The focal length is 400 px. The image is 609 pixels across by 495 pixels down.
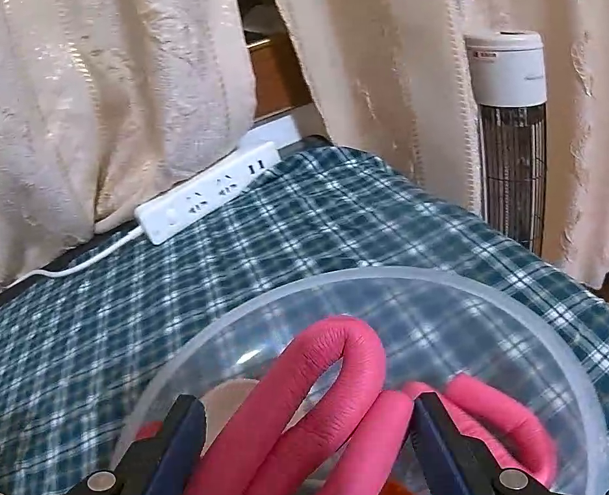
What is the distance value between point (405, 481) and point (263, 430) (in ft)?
0.319

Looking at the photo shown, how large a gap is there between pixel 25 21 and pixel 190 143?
26.9cm

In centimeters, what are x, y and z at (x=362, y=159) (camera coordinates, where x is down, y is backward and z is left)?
(-10.5, -46.4, -6.8)

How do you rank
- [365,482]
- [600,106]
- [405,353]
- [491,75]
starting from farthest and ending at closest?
[600,106]
[491,75]
[405,353]
[365,482]

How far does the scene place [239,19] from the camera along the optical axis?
394mm

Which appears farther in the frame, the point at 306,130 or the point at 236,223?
the point at 306,130

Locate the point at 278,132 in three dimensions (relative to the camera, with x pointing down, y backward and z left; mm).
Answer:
(-169, -571, 38)

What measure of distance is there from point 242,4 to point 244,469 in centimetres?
60.2

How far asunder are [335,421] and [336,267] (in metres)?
0.198

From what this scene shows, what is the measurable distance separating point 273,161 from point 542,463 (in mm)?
438

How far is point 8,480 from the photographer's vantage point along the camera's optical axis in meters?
0.203

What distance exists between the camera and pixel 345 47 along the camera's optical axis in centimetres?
50.8

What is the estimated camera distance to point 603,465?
99 millimetres

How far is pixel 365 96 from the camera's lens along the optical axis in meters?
0.539

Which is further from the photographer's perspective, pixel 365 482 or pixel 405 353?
pixel 405 353

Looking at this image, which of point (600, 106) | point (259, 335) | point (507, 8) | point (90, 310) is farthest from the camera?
point (600, 106)

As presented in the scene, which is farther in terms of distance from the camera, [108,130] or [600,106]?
[600,106]

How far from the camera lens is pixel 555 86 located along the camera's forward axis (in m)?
0.601

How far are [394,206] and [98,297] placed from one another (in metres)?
0.312

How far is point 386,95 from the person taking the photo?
0.509 meters

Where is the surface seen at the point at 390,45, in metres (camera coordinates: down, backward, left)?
(-0.259, -0.453, -0.105)

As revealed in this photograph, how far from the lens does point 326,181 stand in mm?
436

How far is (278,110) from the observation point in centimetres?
56.0
